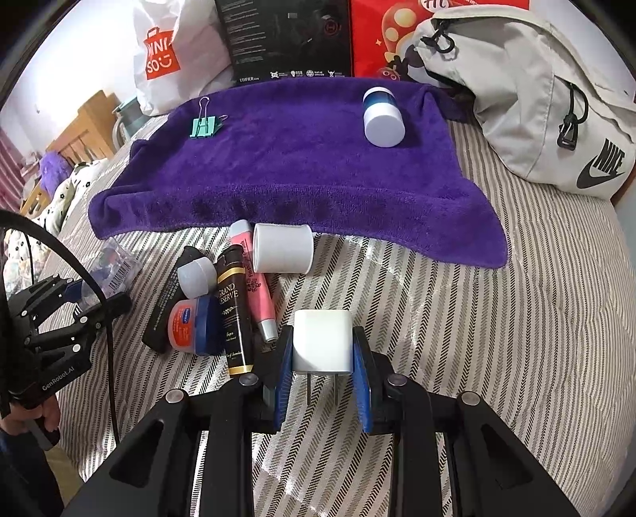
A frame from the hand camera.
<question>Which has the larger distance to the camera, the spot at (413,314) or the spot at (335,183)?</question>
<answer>The spot at (335,183)</answer>
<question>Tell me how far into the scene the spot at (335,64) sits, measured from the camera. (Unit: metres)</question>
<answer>Around 0.263 meters</answer>
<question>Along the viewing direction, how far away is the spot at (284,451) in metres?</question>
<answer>Around 0.104 meters</answer>
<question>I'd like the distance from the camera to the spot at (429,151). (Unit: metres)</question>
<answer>Around 0.179 meters</answer>
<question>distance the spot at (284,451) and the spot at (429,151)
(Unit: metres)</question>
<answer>Around 0.242 meters</answer>
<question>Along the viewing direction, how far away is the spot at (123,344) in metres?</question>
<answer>Around 0.138 meters</answer>
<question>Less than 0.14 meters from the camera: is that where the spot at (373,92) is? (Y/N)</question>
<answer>N</answer>
